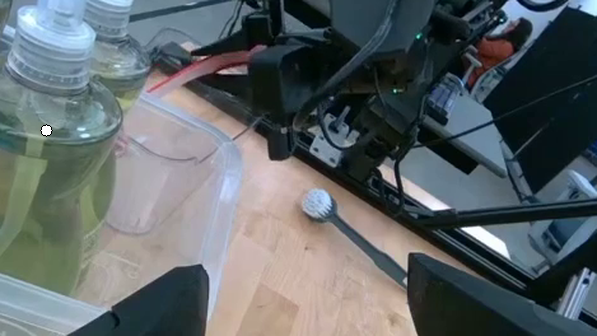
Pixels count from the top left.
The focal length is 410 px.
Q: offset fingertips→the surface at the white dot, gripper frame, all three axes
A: 90 millimeters to the left / 27 millimeters up / 52 millimeters forward
